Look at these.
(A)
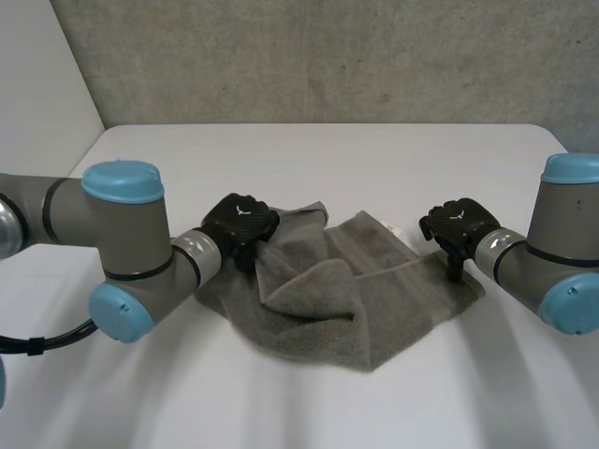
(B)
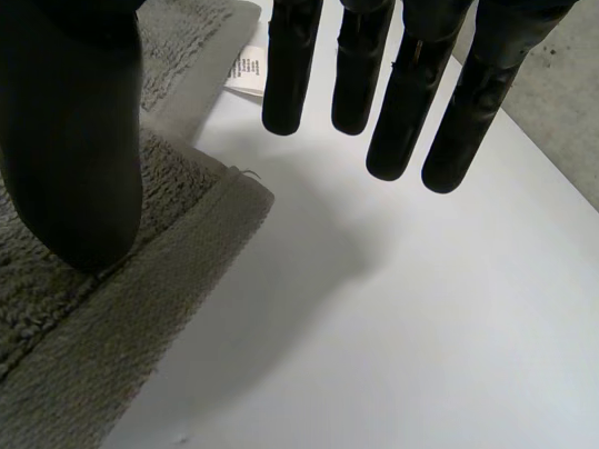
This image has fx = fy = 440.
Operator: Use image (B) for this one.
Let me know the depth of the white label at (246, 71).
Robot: around 22.5 centimetres
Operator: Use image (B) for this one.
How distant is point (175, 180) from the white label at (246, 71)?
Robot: around 10.2 centimetres
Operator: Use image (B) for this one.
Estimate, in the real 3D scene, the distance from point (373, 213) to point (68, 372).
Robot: around 15.7 centimetres
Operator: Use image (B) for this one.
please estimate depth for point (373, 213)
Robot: around 22.0 centimetres
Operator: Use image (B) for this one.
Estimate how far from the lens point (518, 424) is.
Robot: around 19.1 centimetres
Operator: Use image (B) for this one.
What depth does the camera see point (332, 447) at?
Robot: around 13.3 centimetres
